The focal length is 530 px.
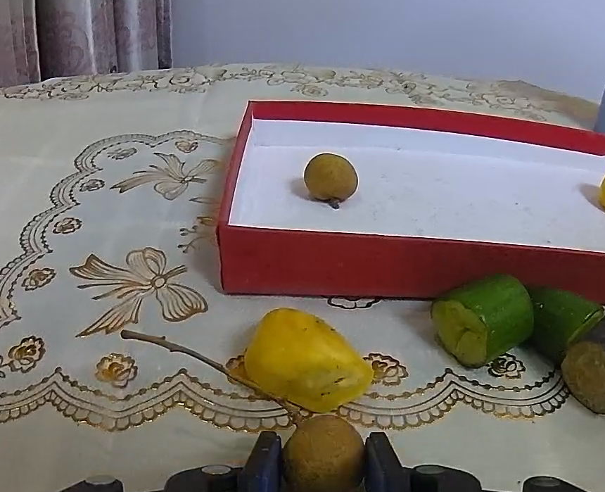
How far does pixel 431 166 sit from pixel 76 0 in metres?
0.744

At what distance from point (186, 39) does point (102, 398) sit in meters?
1.262

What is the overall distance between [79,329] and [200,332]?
55mm

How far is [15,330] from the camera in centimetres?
21.1

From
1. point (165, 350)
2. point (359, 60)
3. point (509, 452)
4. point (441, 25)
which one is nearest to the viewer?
point (509, 452)

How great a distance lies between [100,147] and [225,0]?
0.968 metres

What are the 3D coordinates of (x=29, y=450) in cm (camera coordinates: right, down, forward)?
(-9.9, 6.9, 15.9)

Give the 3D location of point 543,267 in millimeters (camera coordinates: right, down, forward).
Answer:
(109, 7, 222)

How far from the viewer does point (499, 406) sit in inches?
7.42

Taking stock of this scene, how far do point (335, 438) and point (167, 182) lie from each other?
0.785ft

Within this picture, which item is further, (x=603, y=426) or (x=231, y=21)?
(x=231, y=21)

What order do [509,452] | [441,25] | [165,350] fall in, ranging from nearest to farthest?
[509,452]
[165,350]
[441,25]

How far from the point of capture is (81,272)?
0.818 ft

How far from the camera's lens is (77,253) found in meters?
0.263

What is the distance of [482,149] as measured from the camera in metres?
0.392

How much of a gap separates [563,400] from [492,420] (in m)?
0.037

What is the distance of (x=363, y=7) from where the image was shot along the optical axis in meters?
1.112

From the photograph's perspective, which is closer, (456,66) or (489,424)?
(489,424)

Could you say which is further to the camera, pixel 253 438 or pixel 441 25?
pixel 441 25

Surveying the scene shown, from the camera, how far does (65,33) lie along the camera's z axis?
81.1 cm

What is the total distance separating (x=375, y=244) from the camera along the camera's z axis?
220mm

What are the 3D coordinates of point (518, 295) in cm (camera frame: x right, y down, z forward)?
(8.8, 1.9, 20.2)

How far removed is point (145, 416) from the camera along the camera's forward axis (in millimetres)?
177
